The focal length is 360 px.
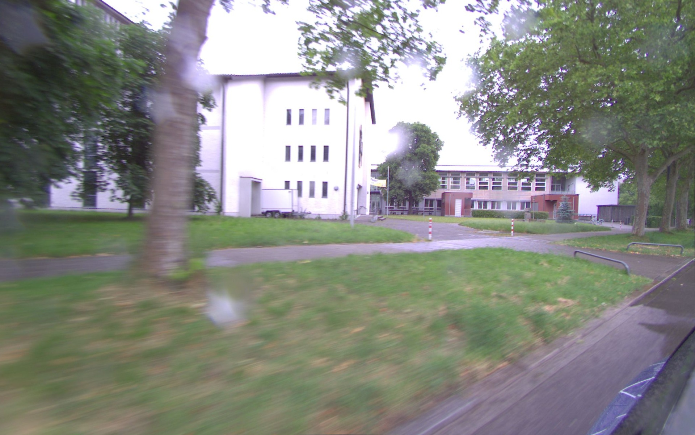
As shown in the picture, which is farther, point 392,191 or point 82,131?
point 392,191

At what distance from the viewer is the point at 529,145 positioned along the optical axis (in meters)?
23.4

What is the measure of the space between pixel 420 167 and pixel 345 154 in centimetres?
2815

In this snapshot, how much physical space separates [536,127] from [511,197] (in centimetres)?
4803

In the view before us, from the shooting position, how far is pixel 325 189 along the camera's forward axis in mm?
30587

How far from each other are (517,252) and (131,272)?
402 inches

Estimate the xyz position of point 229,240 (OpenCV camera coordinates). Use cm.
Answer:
(-314, 72, 995)

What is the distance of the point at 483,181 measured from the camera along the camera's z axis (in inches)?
2903

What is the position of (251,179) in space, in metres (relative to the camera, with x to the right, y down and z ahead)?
(-6.93, -2.48, 27.08)

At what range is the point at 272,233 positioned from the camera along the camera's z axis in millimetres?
12009

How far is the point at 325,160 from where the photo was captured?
30452 mm

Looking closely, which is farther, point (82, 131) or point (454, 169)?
point (454, 169)

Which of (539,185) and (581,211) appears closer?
(581,211)

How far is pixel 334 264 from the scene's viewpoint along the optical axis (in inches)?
270

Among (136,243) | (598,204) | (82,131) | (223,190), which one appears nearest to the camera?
(136,243)

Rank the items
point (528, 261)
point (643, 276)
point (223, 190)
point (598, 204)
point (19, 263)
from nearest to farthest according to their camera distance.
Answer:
point (19, 263)
point (643, 276)
point (528, 261)
point (223, 190)
point (598, 204)

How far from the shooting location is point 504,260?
9.04 m

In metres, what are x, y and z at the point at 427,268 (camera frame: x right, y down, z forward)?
(1.65, 1.03, 7.01)

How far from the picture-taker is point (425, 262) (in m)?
7.80

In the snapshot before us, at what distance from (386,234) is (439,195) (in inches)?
2131

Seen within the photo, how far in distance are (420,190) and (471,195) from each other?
9.55 m

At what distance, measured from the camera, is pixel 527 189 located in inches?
2485

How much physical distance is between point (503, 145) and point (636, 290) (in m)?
20.7
